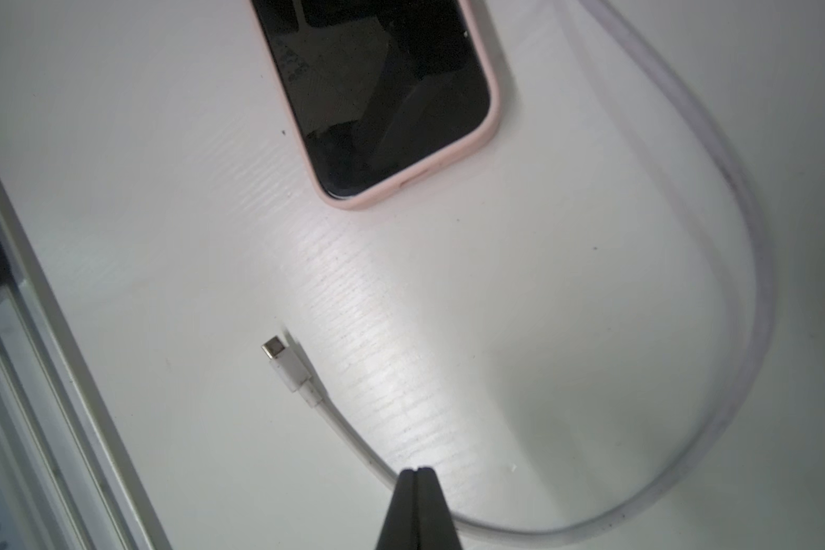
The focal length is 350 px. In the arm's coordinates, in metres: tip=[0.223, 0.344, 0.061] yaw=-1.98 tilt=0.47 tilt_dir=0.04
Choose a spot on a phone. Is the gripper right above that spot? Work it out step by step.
Phone: at (384, 73)
Where the gripper would land: (442, 418)
Error right in the picture ≈ -0.020 m
Error up in the picture ≈ 0.125 m
Picture right, in the arm's axes = (cos(yaw), sin(yaw)) = (cos(-1.98), sin(-1.98)) = (-0.398, -0.917)
Picture up, in the arm's axes = (-sin(yaw), cos(yaw)) = (0.917, -0.398)
Move = error right × picture right + error up × picture up = -0.020 × (-0.398, -0.917) + 0.125 × (0.917, -0.398) = (0.123, -0.031) m
New position = tip + move = (0.223, 0.344) + (0.123, -0.031) = (0.346, 0.313) m
Length of the move = √(0.123² + (-0.031)²) = 0.127 m
Lined up (within 0.02 m)? 0.127 ≥ 0.02, so no
